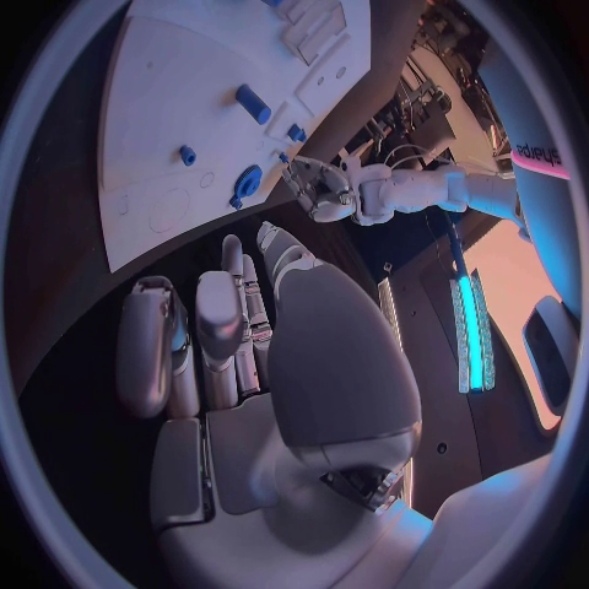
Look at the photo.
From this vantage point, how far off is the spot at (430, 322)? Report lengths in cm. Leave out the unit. 174.7
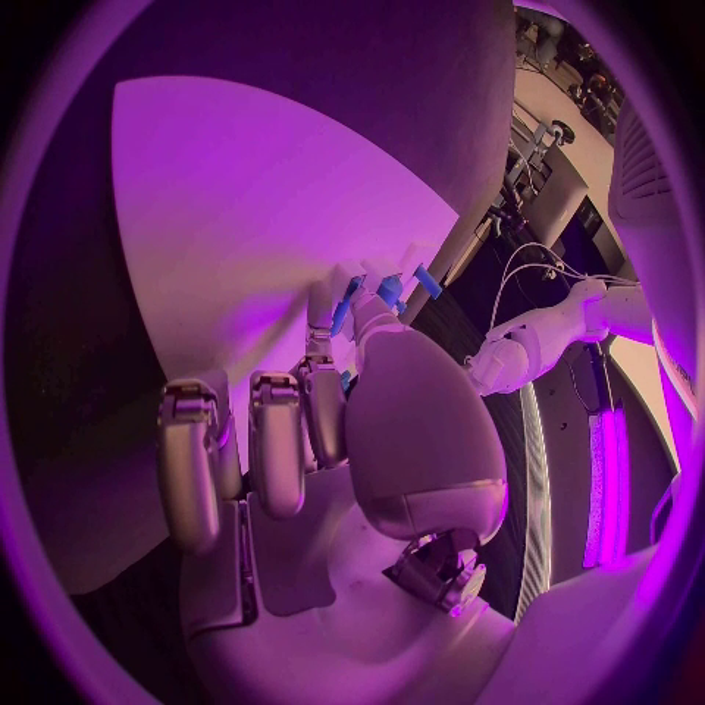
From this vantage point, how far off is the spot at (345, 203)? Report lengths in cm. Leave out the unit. 9.7
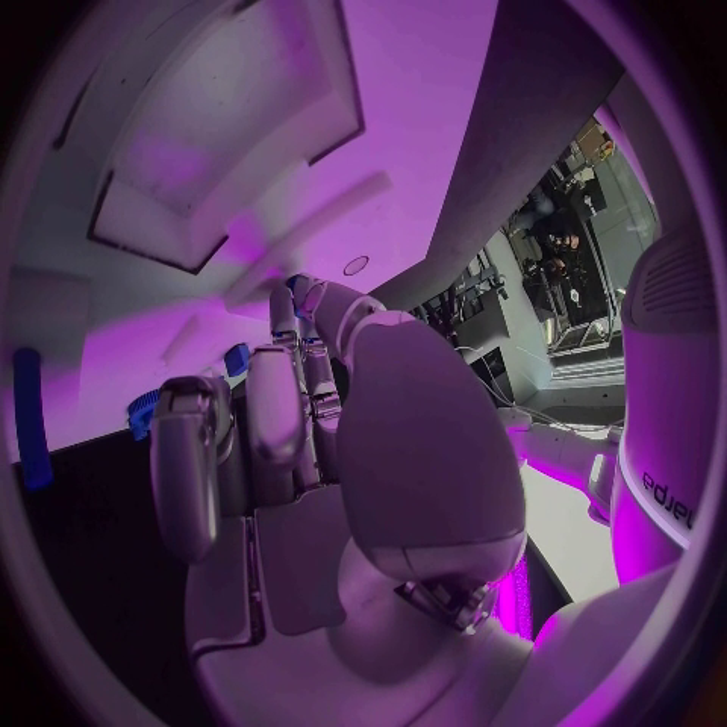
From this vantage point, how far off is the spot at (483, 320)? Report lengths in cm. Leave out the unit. 135.6
